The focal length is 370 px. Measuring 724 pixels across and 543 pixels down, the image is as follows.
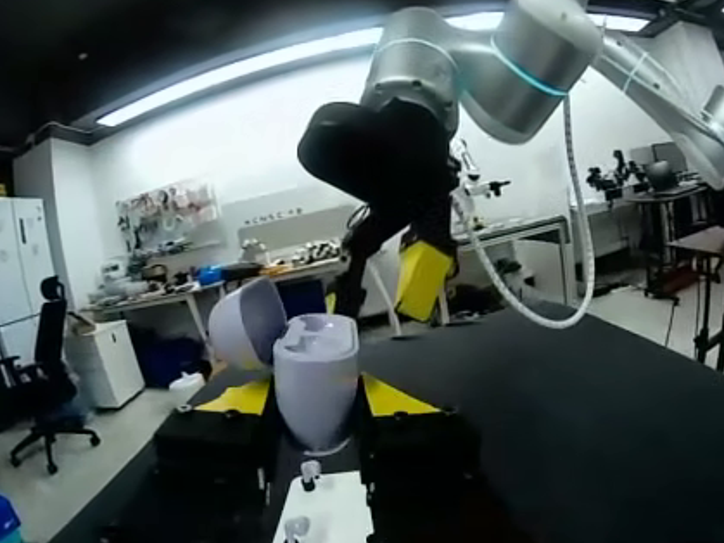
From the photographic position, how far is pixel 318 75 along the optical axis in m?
2.981

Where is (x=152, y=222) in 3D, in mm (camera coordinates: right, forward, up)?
(-2015, 3095, 451)

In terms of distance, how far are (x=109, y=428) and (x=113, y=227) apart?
86.51 inches

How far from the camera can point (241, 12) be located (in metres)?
2.464

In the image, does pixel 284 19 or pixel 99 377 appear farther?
pixel 284 19

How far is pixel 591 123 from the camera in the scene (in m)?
2.795

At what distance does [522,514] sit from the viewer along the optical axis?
211 millimetres

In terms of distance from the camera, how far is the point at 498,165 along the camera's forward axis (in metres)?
2.911

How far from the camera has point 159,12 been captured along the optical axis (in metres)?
2.229

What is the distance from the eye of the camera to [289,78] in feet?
9.809

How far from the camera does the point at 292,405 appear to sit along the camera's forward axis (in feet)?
0.323

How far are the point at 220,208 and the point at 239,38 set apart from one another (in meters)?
1.541

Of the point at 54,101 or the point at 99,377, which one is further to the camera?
the point at 54,101

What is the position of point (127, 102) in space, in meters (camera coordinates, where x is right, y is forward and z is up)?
(-2.063, 2.486, 1.474)

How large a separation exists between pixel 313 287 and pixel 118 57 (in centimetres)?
293.5

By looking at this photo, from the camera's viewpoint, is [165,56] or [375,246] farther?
[165,56]

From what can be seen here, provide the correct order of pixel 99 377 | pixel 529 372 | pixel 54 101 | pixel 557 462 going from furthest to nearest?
pixel 54 101 > pixel 99 377 > pixel 529 372 > pixel 557 462

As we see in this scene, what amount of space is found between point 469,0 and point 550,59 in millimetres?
3042

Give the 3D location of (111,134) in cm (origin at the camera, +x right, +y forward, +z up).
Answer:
(-268.4, 304.9, 145.0)

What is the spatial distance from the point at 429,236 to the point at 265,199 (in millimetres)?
3056

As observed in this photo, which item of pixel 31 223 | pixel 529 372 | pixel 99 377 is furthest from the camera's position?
pixel 31 223

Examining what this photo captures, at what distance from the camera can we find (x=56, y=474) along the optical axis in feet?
4.040

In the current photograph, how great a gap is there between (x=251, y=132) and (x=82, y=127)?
6.373ft
